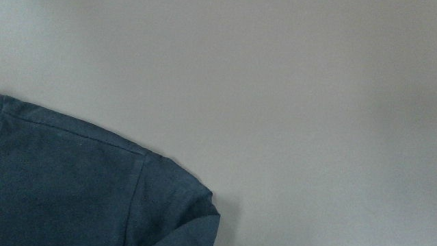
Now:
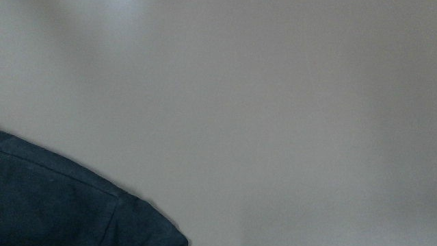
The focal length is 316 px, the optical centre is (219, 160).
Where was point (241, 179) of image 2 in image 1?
[237, 88]
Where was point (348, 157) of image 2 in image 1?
[328, 67]
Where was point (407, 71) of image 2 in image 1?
out of view
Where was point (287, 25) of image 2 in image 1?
out of view
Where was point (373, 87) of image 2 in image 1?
[349, 6]
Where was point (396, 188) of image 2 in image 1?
[369, 89]
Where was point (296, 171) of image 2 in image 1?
[283, 80]
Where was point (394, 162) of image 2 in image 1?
[367, 68]
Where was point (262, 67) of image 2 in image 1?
out of view
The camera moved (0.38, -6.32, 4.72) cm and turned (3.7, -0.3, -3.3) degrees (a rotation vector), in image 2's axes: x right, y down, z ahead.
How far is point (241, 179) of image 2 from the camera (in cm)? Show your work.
Same point in image 1: (237, 88)
Lens distortion: small
Without the rotation = (237, 88) rotated by (-3.7, 0.3, 3.3) degrees = (242, 110)
Disparity in y = 110 − 179 = -69 px
Pixels from centre = 110 − 160 = -50 px
Depth = (focal length × move down − pixels from centre × move ahead) ÷ disparity = (316 × (-6.32) − (-50) × 4.72) ÷ (-69) = (-1997.12 − (-236)) ÷ (-69) = -1761.12 ÷ (-69) = 25.5 cm
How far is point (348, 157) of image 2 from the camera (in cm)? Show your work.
Same point in image 1: (328, 67)
Lens distortion: small
Without the rotation = (328, 67) rotated by (-3.7, 0.3, 3.3) degrees = (333, 95)
Disparity in y = 95 − 157 = -62 px
Pixels from centre = 95 − 160 = -65 px
Depth = (focal length × move down − pixels from centre × move ahead) ÷ disparity = (316 × (-6.32) − (-65) × 4.72) ÷ (-62) = (-1997.12 − (-306.8)) ÷ (-62) = -1690.32 ÷ (-62) = 27.3 cm
